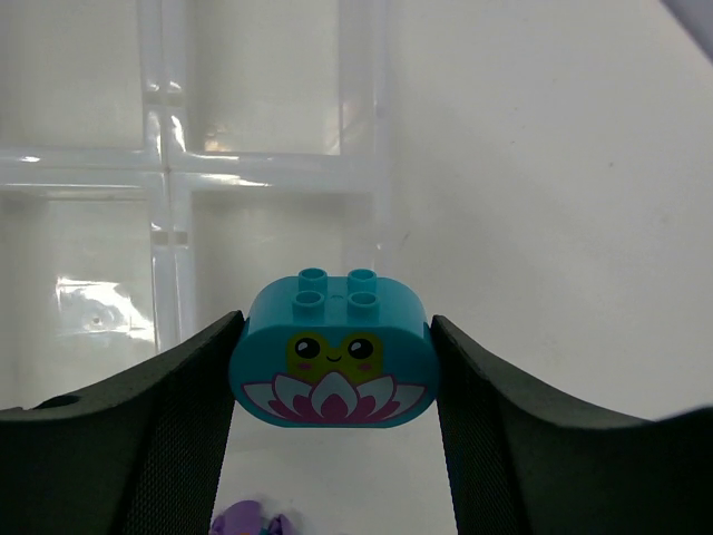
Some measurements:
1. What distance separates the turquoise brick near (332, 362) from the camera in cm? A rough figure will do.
~12cm
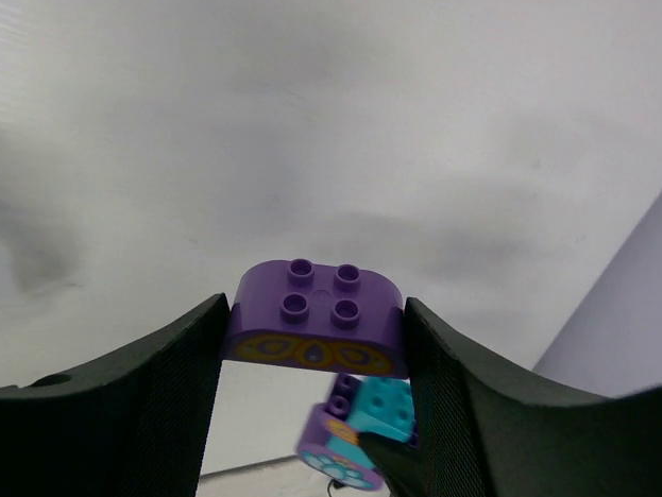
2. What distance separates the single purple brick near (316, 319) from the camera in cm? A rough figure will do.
~12cm
